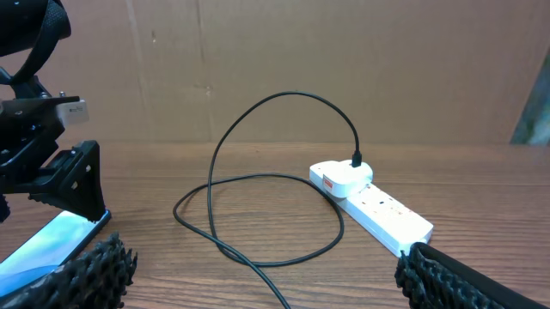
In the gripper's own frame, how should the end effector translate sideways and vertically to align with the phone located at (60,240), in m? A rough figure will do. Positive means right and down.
[-0.27, 0.18]
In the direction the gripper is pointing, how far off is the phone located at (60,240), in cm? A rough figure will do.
20
